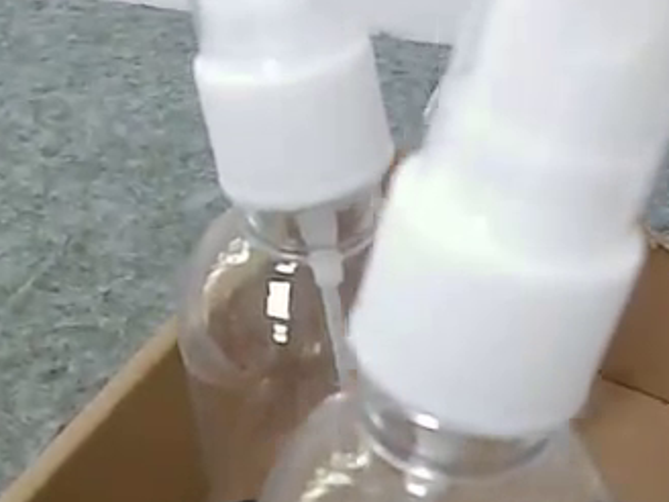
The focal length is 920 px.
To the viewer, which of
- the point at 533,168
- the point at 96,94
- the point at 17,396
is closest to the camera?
the point at 533,168

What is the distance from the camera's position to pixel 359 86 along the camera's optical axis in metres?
0.119

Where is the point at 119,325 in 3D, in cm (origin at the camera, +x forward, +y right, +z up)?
(26.4, -6.1, -2.1)

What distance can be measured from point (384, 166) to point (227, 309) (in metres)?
0.033

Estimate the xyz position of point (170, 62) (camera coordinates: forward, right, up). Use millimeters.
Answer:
(373, -64, 73)

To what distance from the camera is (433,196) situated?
7.8 centimetres

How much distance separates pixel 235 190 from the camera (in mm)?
125

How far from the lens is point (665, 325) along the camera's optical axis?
219mm

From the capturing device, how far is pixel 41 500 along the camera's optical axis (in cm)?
16.1

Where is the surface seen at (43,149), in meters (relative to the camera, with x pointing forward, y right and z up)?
(0.328, -0.099, 0.034)

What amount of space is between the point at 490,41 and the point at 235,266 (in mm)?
71

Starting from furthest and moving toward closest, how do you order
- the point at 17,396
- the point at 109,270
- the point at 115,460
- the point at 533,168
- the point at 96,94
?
the point at 96,94 → the point at 109,270 → the point at 17,396 → the point at 115,460 → the point at 533,168

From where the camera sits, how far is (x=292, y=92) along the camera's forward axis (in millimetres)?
115

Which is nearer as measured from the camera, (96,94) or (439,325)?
(439,325)

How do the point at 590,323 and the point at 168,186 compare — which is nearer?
the point at 590,323

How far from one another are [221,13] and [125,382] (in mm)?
87

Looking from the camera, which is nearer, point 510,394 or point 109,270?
point 510,394

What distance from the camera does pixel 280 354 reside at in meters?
0.137

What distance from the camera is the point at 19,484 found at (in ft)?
0.529

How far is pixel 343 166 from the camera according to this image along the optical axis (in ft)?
0.393

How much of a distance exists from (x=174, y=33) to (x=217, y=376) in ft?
0.898

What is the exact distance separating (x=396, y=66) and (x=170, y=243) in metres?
0.132

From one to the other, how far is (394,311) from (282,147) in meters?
0.042
